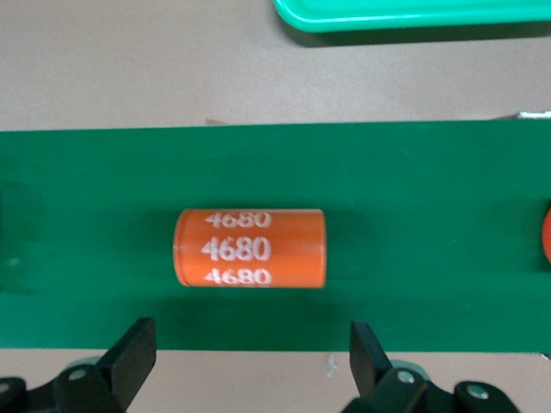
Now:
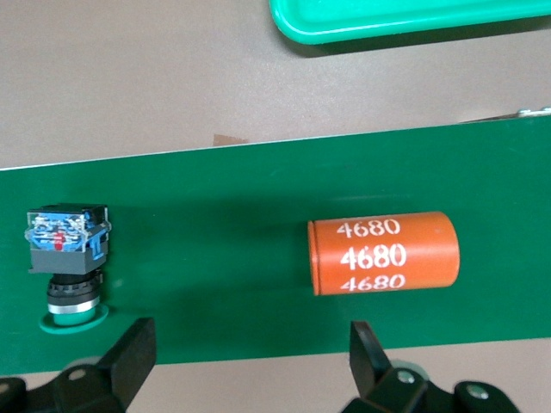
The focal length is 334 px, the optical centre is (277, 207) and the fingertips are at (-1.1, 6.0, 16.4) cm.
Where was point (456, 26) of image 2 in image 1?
[461, 24]
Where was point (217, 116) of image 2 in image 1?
[210, 100]
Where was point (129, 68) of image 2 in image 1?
[125, 45]
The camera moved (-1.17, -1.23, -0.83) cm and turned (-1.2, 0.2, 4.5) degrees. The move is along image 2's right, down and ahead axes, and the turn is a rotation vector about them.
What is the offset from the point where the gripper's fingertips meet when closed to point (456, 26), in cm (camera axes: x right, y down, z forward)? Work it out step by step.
Same point in image 1: (461, 24)
Lens distortion: small
Corrected for the turn = (461, 24) rotated by (1.2, -0.2, -4.5) degrees = (446, 1)
Disparity in y = 1 - 26 = -25 px
Pixels from centre = 1 - 207 = -206 px
Depth = (focal length * move down - pixels from centre * move ahead) / disparity = (334 * (-1.23) - (-206) * (-0.83)) / (-25) = (-410.82 - 170.98) / (-25) = -581.8 / (-25) = 23.3 cm
Right of the camera ≈ 12.6 cm
Down from the camera ≈ -12.8 cm
From the fingertips = (right, down, depth) - fingertips = (12.6, -12.8, 23.3) - (-1.1, 6.0, 16.4) = (13.7, -18.8, 6.9) cm
Would the fingertips close on that exact spot? no
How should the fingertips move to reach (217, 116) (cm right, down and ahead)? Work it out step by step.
Same point in image 1: (210, 100)
Lens distortion: small
Corrected for the turn = (210, 100) rotated by (1.2, -0.2, -4.5) degrees = (200, 98)
Disparity in y = 98 - 116 = -18 px
Pixels from centre = 98 - 207 = -109 px
Depth = (focal length * move down - pixels from centre * move ahead) / disparity = (334 * (-1.23) - (-109) * (-0.83)) / (-18) = (-410.82 - 90.47) / (-18) = -501.29 / (-18) = 27.8 cm
Right of the camera = (x - centre x) * depth / focal length = (217 - 277) * 27.8 / 334 = -5.0 cm
Down from the camera = (y - centre y) * depth / focal length = (116 - 207) * 27.8 / 334 = -7.6 cm
From the fingertips = (right, down, depth) - fingertips = (-5.0, -7.6, 27.8) - (-1.1, 6.0, 16.4) = (-3.9, -13.6, 11.4) cm
Would the fingertips close on that exact spot? no
